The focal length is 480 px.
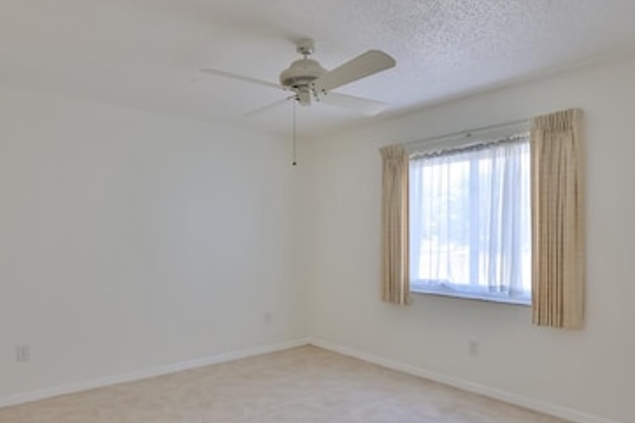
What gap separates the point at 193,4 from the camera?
93.1 inches

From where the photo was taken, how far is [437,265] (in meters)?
4.16

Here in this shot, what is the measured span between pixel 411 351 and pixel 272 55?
2.87m

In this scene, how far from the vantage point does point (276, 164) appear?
5.25 meters

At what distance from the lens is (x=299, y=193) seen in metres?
5.47

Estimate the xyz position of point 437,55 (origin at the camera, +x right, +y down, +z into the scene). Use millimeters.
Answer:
(725, -949, 3082)

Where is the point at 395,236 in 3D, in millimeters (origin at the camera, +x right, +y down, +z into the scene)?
(694, 238, 4424)

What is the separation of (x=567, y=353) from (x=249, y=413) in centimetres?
226

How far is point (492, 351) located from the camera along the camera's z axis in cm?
380

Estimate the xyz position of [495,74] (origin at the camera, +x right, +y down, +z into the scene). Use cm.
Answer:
(121, -93, 347)

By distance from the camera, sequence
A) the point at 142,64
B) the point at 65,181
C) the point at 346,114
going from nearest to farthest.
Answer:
the point at 142,64 < the point at 65,181 < the point at 346,114

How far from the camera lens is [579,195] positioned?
10.9 feet

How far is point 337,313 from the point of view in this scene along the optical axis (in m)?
5.13

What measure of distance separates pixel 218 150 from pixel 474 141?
237 centimetres

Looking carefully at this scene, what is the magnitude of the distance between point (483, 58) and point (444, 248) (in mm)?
1579

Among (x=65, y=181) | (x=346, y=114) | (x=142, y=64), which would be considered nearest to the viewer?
(x=142, y=64)

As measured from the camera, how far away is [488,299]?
149 inches

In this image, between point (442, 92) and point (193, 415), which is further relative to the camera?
point (442, 92)

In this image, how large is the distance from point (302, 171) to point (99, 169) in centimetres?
228

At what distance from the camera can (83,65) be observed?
3.12 metres

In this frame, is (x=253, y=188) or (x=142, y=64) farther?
(x=253, y=188)

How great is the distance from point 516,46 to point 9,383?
4162mm

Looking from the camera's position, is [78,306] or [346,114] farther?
[346,114]
